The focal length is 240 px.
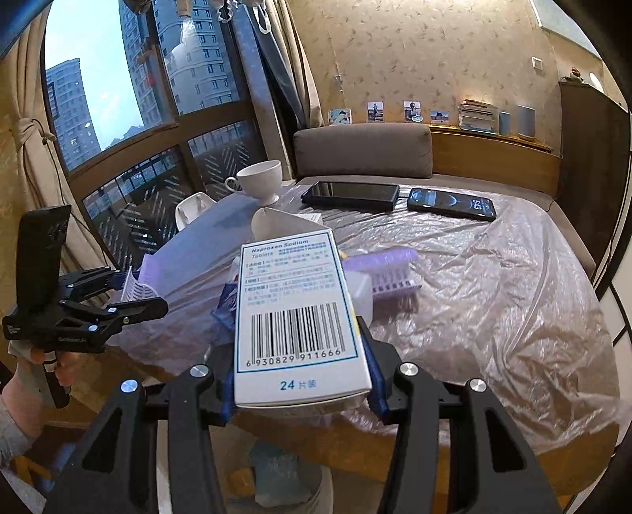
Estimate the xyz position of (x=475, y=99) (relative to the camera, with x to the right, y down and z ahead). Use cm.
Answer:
(113.5, -110.3, 101.0)

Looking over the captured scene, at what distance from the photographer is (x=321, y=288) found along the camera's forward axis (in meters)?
0.09

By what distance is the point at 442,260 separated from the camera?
232 millimetres

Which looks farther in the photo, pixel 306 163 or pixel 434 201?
pixel 306 163

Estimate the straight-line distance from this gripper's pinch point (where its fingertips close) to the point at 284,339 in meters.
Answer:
0.05

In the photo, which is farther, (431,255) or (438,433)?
(431,255)

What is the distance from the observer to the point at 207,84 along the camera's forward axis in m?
1.14

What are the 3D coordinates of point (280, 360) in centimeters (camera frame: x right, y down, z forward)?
(-0.8, 3.1, 7.6)

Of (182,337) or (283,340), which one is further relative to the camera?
(182,337)

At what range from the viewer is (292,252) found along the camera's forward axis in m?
0.11

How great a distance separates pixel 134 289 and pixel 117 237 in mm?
1165

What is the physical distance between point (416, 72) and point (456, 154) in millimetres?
631

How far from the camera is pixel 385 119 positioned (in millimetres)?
1403

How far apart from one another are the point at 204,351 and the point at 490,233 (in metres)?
0.36

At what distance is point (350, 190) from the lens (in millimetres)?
380

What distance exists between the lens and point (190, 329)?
232 millimetres

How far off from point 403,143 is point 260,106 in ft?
3.35

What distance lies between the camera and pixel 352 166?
148.5cm

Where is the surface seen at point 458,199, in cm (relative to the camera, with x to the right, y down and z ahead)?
(24.2, -10.5, 31.5)

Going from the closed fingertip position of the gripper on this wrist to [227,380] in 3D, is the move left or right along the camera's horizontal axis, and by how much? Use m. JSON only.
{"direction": "left", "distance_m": 0.027}

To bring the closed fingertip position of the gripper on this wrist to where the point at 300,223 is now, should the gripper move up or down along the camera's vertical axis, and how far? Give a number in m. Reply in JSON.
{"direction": "up", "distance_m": 0.058}

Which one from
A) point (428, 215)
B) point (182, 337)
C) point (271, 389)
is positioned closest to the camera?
point (271, 389)

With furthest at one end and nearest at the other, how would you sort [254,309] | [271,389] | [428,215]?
[428,215] → [254,309] → [271,389]

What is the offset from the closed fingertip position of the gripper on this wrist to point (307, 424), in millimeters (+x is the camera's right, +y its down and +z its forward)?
(1, 72, 11)

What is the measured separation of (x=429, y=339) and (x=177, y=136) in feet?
4.64

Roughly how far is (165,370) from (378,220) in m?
0.32

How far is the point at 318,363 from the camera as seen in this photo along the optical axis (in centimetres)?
7.4
